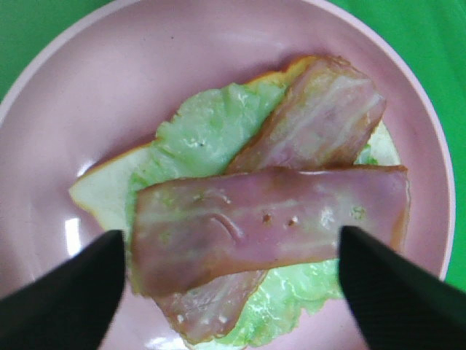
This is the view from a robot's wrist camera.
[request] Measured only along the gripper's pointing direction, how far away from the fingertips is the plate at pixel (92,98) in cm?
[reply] 5.9 centimetres
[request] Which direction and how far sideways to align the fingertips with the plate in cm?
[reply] 6.1 centimetres to the left
